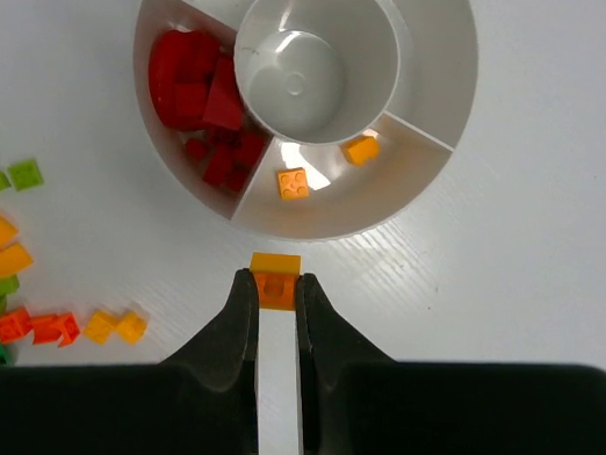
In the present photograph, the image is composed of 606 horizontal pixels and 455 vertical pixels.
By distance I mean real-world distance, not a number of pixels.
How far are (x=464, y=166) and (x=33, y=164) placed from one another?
0.892 feet

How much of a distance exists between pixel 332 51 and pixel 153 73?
4.08 inches

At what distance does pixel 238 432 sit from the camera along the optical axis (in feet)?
0.217

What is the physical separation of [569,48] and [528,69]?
3.0 centimetres

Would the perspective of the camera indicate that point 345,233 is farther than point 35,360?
No

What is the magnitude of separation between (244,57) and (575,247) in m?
0.274

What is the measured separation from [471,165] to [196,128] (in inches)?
7.09

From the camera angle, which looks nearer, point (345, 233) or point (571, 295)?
point (345, 233)

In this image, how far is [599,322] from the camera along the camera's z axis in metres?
0.340

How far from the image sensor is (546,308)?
0.332 m

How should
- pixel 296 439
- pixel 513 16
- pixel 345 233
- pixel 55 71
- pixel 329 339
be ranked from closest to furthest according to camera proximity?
1. pixel 329 339
2. pixel 345 233
3. pixel 55 71
4. pixel 513 16
5. pixel 296 439

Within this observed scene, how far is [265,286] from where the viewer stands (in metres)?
0.144

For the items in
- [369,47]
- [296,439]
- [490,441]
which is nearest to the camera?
[490,441]

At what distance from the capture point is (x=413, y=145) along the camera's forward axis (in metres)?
0.230

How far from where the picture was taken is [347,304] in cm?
31.4

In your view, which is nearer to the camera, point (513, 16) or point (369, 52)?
point (369, 52)

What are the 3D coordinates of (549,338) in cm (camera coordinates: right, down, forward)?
(17.9, 8.1, 33.8)

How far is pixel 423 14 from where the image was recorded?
0.732ft

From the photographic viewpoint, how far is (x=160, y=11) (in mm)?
193

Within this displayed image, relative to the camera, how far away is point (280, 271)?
0.144 metres

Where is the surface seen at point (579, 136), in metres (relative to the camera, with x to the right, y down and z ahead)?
(0.185, -0.061, 0.308)

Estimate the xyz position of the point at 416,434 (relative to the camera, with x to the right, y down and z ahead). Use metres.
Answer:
(0.008, 0.015, 0.033)

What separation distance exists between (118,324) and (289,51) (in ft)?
0.649
